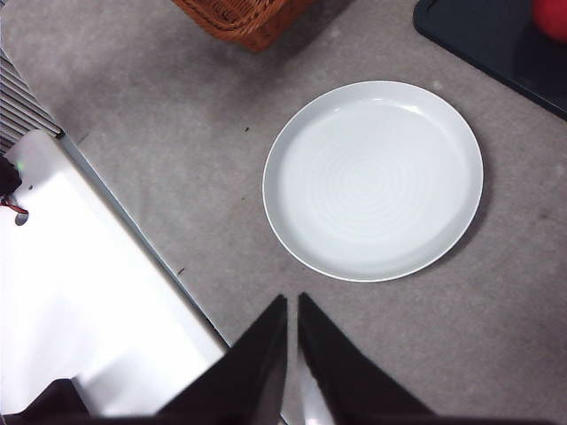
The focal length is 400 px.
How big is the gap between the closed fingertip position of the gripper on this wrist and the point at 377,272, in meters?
0.211

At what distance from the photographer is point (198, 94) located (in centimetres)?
45.0

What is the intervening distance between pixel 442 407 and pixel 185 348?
21.5 cm

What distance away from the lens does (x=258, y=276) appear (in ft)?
1.181

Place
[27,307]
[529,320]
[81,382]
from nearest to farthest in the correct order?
[529,320] → [81,382] → [27,307]

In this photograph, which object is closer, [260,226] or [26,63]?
[260,226]

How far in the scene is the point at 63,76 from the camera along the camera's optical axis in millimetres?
527

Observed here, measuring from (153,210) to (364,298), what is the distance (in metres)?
0.234

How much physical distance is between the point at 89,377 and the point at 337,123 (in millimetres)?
335

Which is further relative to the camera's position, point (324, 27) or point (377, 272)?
point (324, 27)

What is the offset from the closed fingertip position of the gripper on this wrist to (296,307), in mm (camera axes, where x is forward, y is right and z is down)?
(218, 4, 53)

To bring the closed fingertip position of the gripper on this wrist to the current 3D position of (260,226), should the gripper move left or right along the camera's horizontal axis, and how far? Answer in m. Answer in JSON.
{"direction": "left", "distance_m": 0.029}

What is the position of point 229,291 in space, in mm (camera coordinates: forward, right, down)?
(363, -55, 73)

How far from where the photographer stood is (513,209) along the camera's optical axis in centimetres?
31.5

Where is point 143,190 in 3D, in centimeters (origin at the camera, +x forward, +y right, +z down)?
(42.9, -15.7, -2.2)

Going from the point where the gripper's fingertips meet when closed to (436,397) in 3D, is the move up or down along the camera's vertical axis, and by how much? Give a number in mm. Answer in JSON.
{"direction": "down", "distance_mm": 105}

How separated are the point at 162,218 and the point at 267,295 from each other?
14.2cm

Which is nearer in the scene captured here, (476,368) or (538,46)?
(476,368)

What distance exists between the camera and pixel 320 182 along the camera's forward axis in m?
0.367

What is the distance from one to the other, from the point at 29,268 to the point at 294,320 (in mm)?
308

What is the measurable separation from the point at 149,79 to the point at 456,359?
43.6 cm

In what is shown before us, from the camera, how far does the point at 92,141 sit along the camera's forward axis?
18.68 inches

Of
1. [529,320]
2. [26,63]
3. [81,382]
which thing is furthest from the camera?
[26,63]

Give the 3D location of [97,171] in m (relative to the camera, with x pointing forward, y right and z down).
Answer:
(0.458, -0.220, -0.046)

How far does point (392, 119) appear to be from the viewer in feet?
1.199

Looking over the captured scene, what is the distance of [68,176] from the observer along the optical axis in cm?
46.7

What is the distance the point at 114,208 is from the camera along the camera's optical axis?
0.439 m
